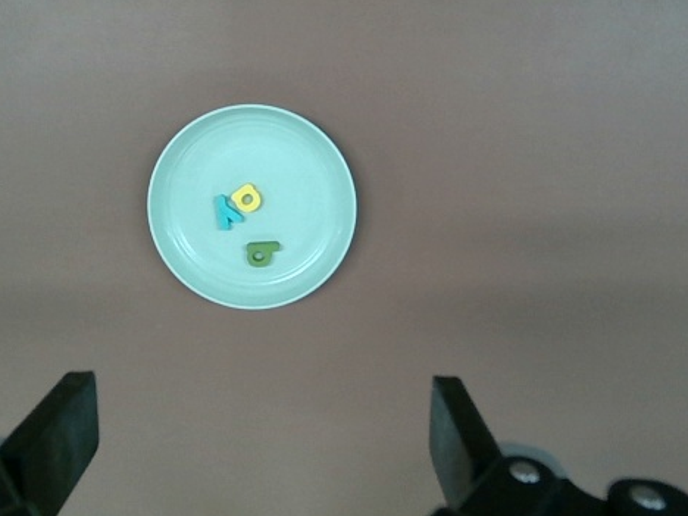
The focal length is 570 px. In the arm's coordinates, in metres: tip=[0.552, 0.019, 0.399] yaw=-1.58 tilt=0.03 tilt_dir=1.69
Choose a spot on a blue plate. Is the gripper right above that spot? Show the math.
Blue plate: at (216, 246)
Where the gripper would land: (303, 194)
Gap right in the picture ≈ -0.088 m
Gap up in the picture ≈ -0.052 m
Picture right, in the arm's axes = (cos(yaw), sin(yaw)) = (cos(-1.58), sin(-1.58)) = (-0.009, -1.000)
Picture up, in the arm's axes = (-sin(yaw), cos(yaw)) = (1.000, -0.009)
Move = gap right × picture right + gap up × picture up = -0.088 × (-0.009, -1.000) + (-0.052) × (1.000, -0.009) = (-0.051, 0.088) m
New position = tip + move = (0.552, 0.019) + (-0.051, 0.088) = (0.501, 0.107) m
Length of the move = √((-0.051)² + 0.088²) = 0.102 m
Lined up (within 0.02 m)? 0.102 ≥ 0.02, so no
